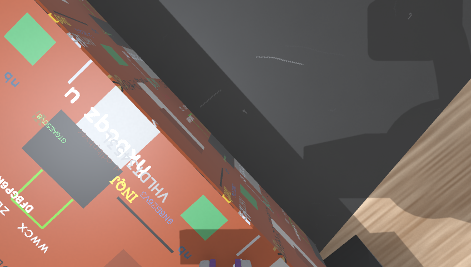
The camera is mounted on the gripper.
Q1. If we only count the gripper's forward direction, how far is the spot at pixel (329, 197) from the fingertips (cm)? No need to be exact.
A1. ~8 centimeters

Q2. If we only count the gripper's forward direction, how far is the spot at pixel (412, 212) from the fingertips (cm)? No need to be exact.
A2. ~7 centimeters

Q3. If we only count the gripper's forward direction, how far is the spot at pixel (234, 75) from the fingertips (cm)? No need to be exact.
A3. ~8 centimeters

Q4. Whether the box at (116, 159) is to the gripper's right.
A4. no

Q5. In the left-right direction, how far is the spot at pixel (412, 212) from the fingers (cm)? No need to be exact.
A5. 11 centimeters to the right

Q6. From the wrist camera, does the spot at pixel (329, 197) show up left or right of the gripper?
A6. right

